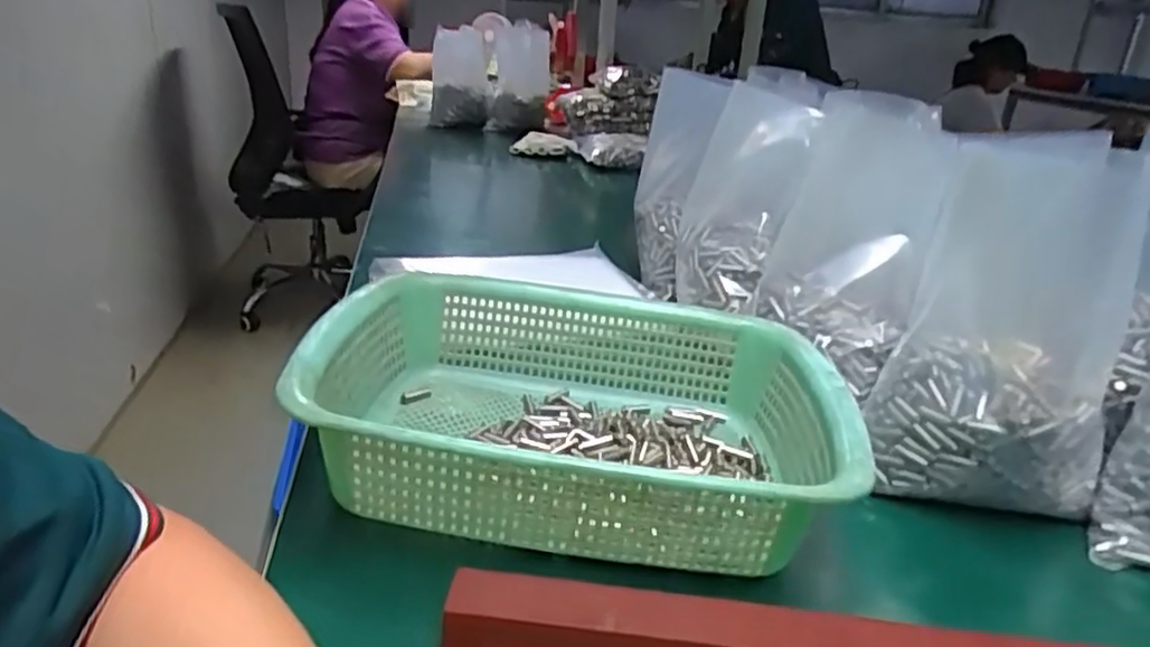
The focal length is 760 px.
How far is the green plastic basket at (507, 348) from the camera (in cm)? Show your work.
Endpoints: (275, 385), (874, 473)
Physical size ~ 36.0 cm
Apparent size = sqrt((874 - 275)**2 + (473 - 385)**2) = 605 px
Distance = focal length * physical size / apparent size = 760 * 36.0 / 605 = 45.2 cm
